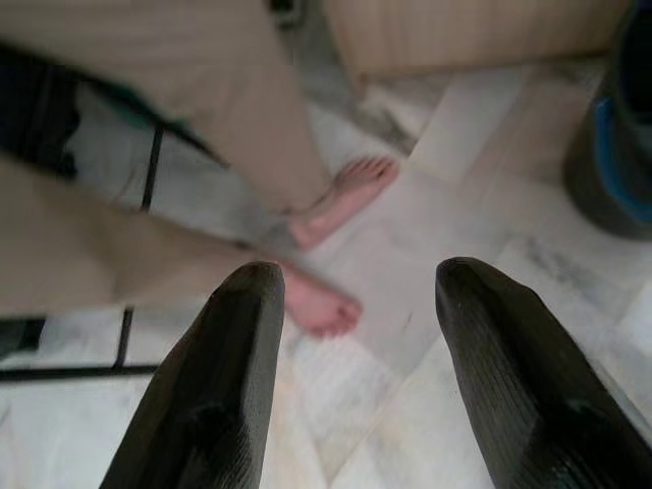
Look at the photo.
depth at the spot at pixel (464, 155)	77.2 cm
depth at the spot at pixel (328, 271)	77.9 cm
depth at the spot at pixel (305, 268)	79.2 cm
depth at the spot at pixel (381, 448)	68.6 cm
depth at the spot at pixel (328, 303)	73.2 cm
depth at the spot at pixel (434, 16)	60.4 cm
